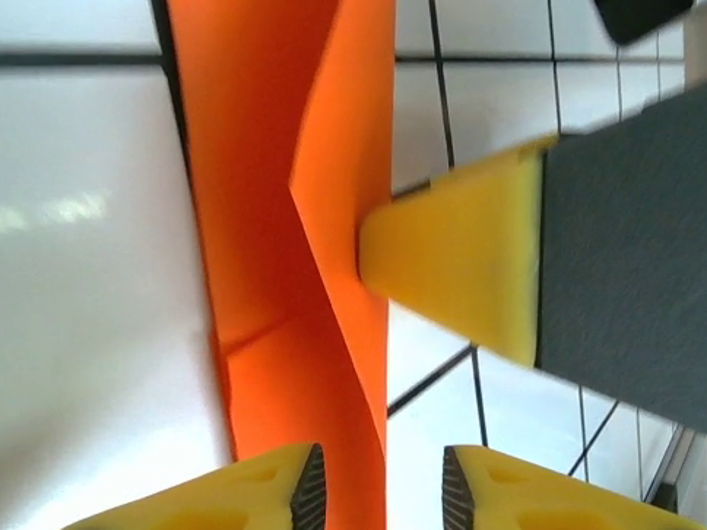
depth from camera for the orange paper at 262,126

roughly 5 in

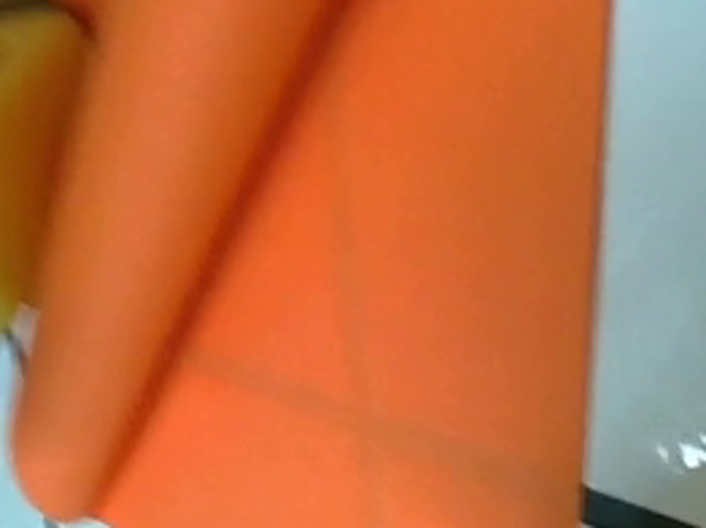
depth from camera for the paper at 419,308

roughly 4 in

